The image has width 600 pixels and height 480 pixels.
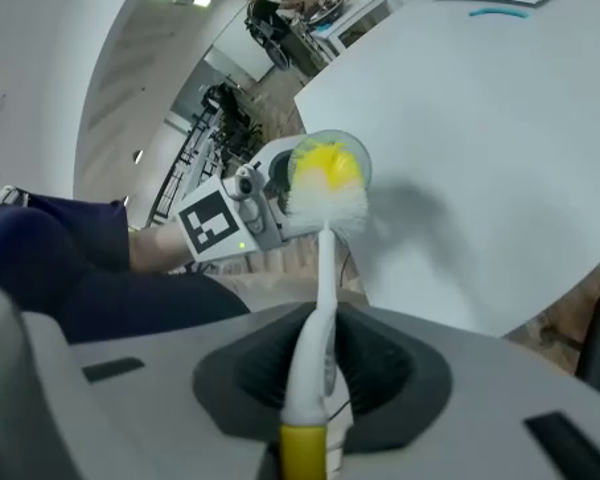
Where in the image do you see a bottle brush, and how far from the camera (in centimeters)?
[323,265], 12.1 centimeters

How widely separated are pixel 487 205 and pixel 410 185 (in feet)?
0.40

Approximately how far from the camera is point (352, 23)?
808 millimetres

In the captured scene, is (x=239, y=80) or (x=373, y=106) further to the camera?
(x=239, y=80)

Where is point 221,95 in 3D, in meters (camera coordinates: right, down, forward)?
(-1.349, -2.260, 2.652)

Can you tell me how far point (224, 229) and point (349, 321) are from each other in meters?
0.15

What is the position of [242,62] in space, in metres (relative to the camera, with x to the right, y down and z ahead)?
(-1.607, -4.354, 3.814)

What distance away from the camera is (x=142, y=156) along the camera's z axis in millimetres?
3593

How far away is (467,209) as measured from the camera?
213 millimetres

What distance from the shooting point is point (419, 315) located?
0.23m

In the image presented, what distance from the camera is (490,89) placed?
19.1 centimetres

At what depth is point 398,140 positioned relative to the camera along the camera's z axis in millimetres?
322

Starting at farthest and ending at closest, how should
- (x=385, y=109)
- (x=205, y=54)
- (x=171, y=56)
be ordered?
(x=205, y=54)
(x=171, y=56)
(x=385, y=109)

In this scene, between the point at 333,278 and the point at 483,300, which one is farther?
the point at 483,300

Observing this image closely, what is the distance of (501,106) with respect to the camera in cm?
17.9

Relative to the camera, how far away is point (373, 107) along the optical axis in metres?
0.39

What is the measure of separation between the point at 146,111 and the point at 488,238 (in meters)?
5.80

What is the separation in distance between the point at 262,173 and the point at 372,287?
226 mm
